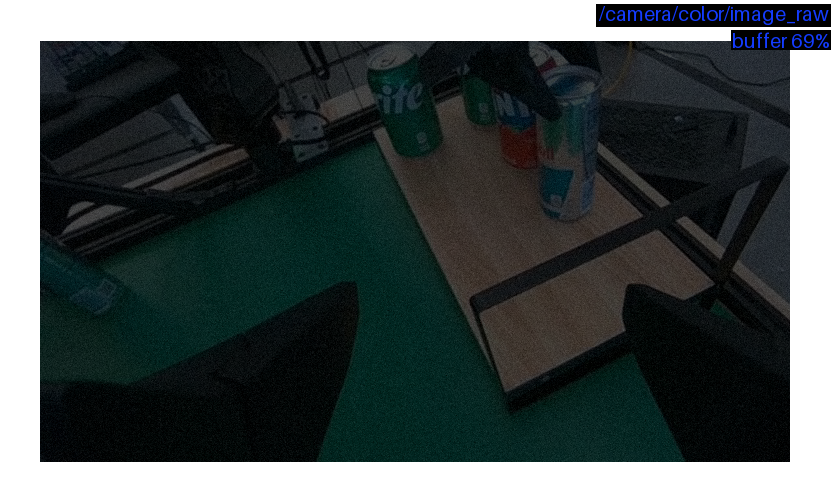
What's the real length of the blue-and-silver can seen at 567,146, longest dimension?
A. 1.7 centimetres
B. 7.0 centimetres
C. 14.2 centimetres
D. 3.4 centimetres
C
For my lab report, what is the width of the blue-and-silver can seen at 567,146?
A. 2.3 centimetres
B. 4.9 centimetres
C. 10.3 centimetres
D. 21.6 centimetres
B
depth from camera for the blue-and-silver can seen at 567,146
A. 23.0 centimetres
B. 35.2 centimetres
B
